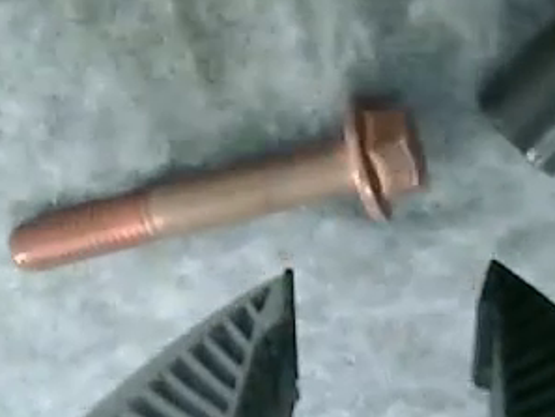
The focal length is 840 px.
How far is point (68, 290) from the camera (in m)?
0.163
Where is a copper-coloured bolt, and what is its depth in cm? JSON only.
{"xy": [374, 163], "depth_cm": 14.4}
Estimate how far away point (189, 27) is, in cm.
14.3
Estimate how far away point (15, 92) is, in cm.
14.7
